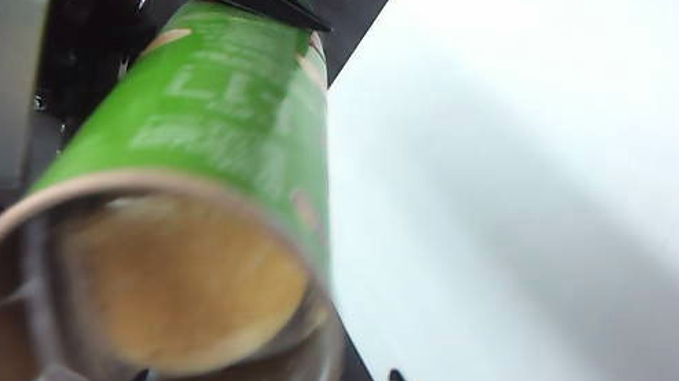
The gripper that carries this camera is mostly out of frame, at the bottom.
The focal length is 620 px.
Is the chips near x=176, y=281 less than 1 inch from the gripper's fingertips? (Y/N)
N

